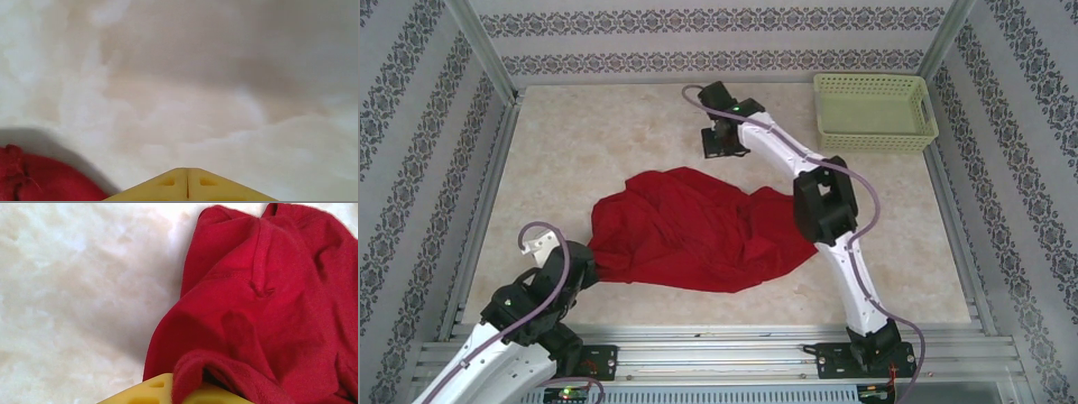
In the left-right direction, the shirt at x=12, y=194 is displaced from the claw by 0.092 m left.
